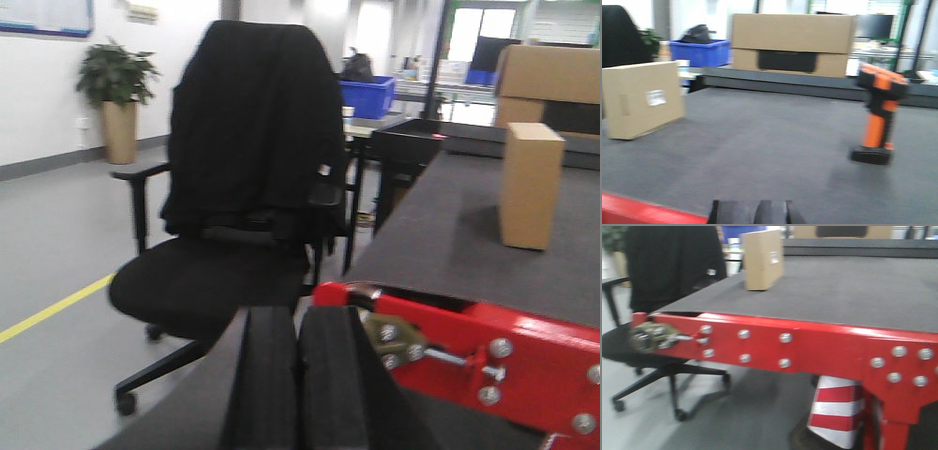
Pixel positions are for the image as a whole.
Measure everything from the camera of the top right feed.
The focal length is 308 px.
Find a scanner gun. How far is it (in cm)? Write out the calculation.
Location: (878, 112)
Edge pixels: (863, 162), (886, 69)
Span in pixels = √((886 − 863)² + (162 − 69)²) = 96 px
Physical span ≈ 17.2 cm
Depth = focal length × physical span / span in pixels = 308 × 17.2 / 96 = 55.2 cm
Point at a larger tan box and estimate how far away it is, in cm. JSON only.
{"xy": [791, 45], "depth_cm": 115.9}
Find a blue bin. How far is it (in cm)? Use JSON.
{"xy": [698, 51], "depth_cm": 202.4}
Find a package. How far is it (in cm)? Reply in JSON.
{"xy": [639, 100], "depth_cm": 69.8}
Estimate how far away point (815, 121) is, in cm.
85.7
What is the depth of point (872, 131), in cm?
54.6
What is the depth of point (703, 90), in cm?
128.0
